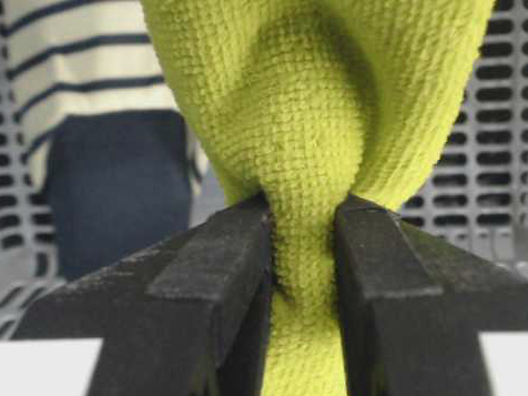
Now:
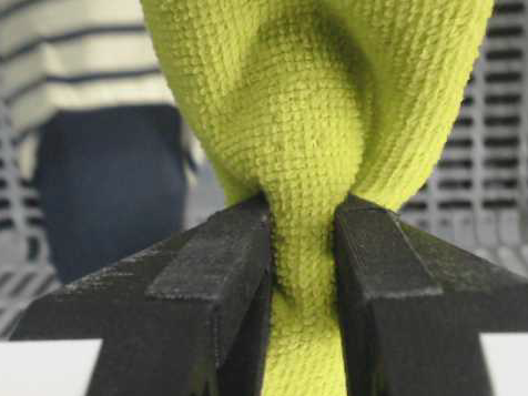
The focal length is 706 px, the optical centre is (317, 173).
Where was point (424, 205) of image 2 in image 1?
[420, 220]
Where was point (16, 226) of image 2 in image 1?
[25, 243]
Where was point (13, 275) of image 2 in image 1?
[23, 290]
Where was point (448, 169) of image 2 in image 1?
[443, 184]
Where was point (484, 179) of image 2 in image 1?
[477, 194]
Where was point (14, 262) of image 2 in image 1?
[24, 278]
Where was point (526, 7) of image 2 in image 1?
[515, 28]
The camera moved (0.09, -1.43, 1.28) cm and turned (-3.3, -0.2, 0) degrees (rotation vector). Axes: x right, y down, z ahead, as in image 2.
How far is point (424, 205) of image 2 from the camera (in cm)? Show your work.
In image 1: (420, 220)
Lens distortion: small
Without the rotation = (420, 220) rotated by (3.3, 0.2, 0) degrees = (422, 179)
Shift in y = 179 - 205 = -26 px
Pixels from centre = 179 - 173 = 6 px
Depth = (focal length × move down - pixels from centre × move ahead) / shift = (706 × (-1.43) - 6 × 1.28) / (-26) = (-1009.58 - 7.68) / (-26) = -1017.26 / (-26) = 39.1 cm
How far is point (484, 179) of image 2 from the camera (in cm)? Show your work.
In image 1: (477, 194)
Lens distortion: small
Without the rotation = (477, 194) rotated by (3.3, 0.2, 0) degrees = (480, 153)
Shift in y = 153 - 179 = -26 px
Pixels from centre = 153 - 173 = -20 px
Depth = (focal length × move down - pixels from centre × move ahead) / shift = (706 × (-1.43) - (-20) × 1.28) / (-26) = (-1009.58 - (-25.6)) / (-26) = -983.98 / (-26) = 37.8 cm
